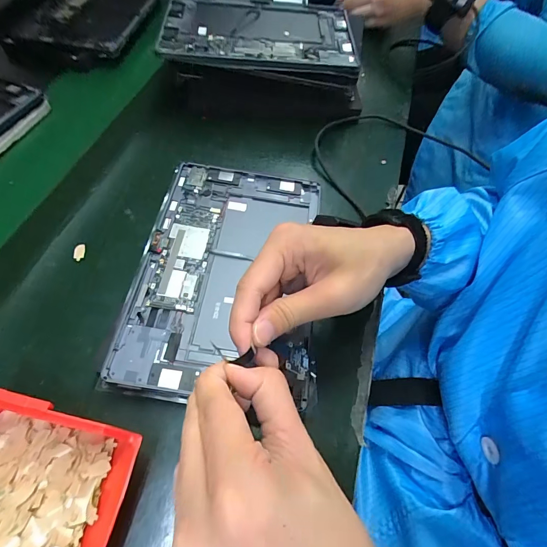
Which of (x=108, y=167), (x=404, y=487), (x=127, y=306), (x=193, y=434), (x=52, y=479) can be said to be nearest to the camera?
(x=193, y=434)

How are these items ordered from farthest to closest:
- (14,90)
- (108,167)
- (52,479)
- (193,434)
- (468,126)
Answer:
(468,126), (14,90), (108,167), (52,479), (193,434)

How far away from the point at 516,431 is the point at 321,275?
16.8 centimetres

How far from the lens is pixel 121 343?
0.968ft

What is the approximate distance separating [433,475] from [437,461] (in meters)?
0.018

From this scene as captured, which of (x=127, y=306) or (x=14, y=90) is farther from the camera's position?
(x=14, y=90)

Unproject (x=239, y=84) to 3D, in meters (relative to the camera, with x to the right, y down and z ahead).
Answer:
(-0.045, -0.248, 0.452)

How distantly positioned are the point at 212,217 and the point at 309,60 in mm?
240

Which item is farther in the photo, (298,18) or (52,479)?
(298,18)

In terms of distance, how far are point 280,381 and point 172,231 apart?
0.223 metres

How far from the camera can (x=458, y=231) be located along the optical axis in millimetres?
300

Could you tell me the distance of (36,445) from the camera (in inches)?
10.51

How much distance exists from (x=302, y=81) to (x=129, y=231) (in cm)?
29.3

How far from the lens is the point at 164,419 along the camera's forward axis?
11.37 inches

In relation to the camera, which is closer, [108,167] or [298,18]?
[108,167]

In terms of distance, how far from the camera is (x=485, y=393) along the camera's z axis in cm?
30.0

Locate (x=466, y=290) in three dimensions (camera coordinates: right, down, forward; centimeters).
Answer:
(16.7, 1.5, 30.6)

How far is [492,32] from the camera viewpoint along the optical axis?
493mm

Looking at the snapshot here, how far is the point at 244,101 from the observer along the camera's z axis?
1.587ft

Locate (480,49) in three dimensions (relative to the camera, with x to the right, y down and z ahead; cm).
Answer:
(29.9, -32.6, 50.2)

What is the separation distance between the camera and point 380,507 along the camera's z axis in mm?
384

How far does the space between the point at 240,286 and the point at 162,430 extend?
15.5cm

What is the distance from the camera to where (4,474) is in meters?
0.249
